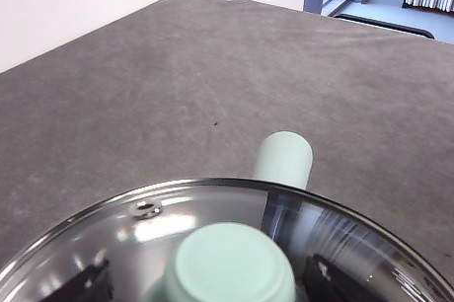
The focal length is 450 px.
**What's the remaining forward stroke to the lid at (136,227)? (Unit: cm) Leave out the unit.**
2.9

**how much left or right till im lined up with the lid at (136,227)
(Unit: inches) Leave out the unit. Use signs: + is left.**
+1.0

